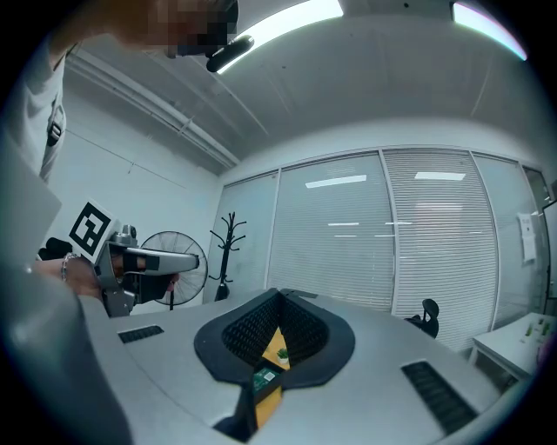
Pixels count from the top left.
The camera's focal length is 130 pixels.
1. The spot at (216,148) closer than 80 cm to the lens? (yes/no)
no
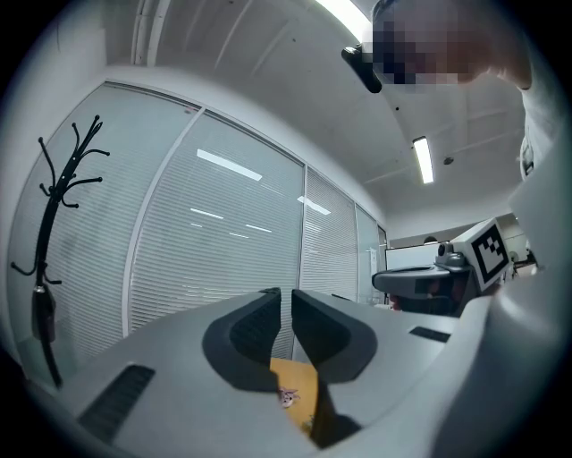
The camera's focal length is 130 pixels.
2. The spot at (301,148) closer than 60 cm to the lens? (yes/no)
no
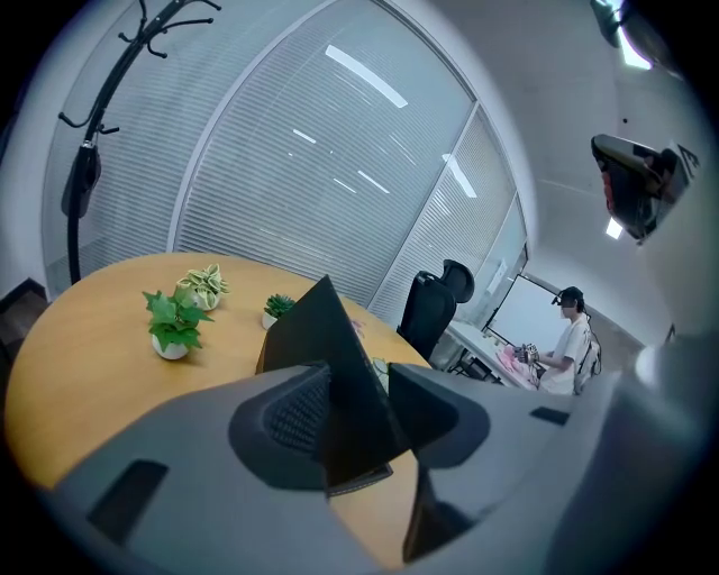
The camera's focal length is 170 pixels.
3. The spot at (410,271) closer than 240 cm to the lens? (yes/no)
yes
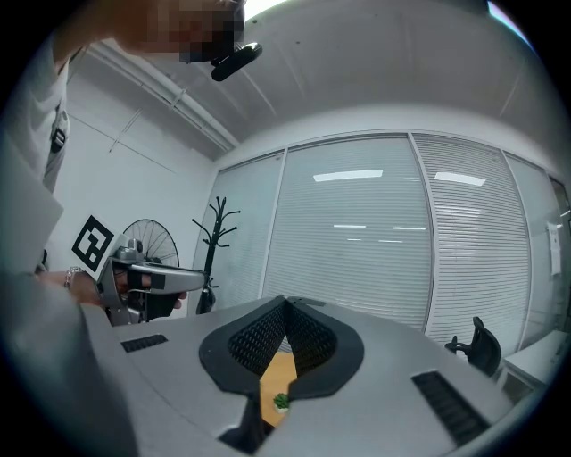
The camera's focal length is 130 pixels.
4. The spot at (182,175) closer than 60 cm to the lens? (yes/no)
no
